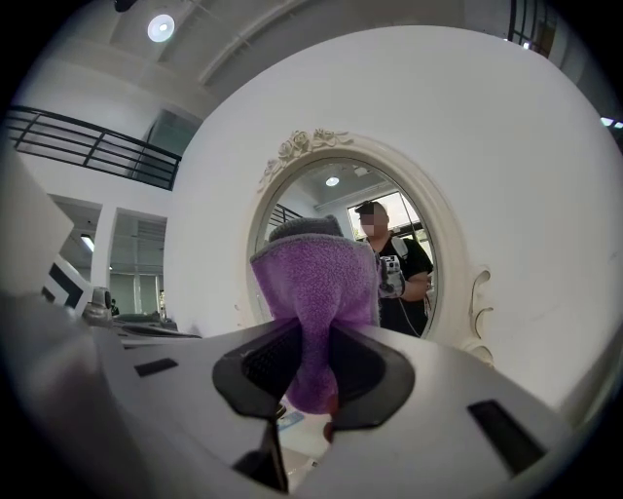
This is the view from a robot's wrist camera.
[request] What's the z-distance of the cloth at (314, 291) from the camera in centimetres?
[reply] 9.8
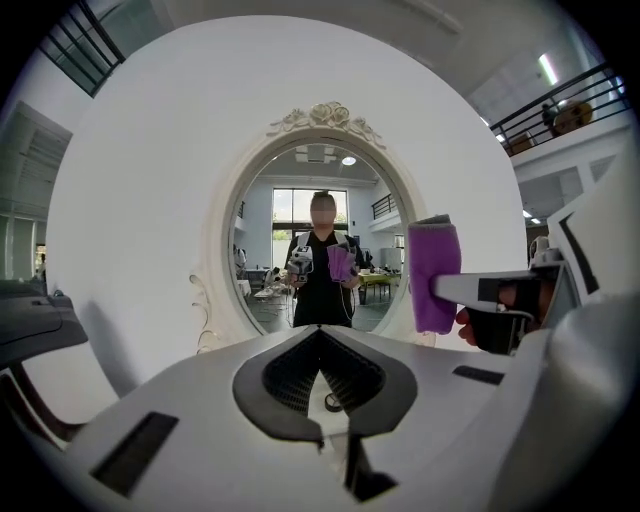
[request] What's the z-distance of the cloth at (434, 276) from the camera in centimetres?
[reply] 13.5
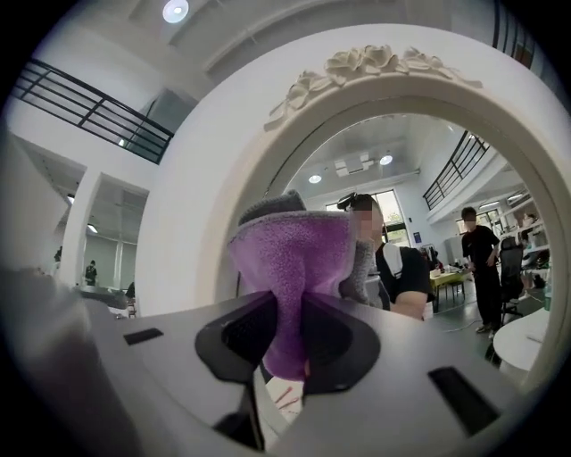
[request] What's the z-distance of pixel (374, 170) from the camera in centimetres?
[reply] 464.8
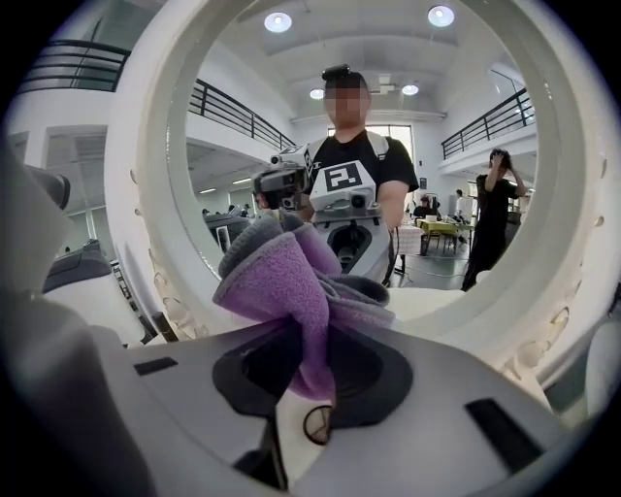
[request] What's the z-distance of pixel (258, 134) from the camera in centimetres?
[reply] 306.7
